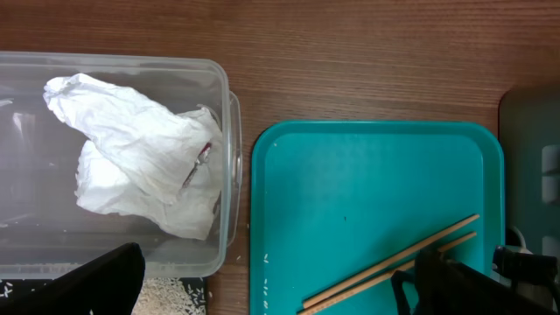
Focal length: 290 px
Estimate how far from the lens point (137, 192) is. In cm, please.
31.1 cm

Checking: how far is point (136, 155) from my camera right now in cm?
29.0 cm

What's the range from the camera to point (262, 145) in cm?
33.2 cm

Which of point (405, 250) or point (223, 257) is the shorter distance from the camera?
point (223, 257)

Distance of point (26, 215) from camera < 20 cm?
no

what is distance of point (217, 122) to the camera
In cm, please.
33.0 cm

